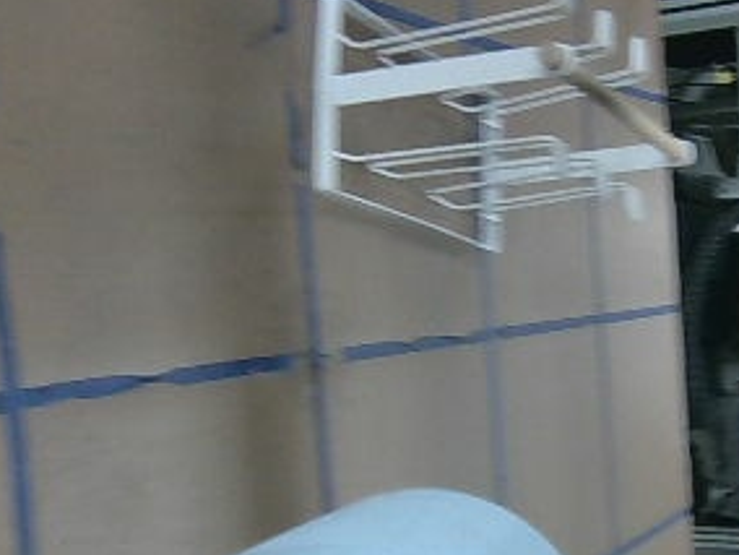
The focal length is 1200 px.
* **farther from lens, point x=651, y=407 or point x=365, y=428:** Point x=651, y=407.
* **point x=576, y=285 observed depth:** 1129 millimetres.
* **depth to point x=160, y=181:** 677 millimetres.
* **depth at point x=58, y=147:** 620 millimetres.
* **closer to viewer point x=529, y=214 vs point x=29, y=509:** Point x=29, y=509.
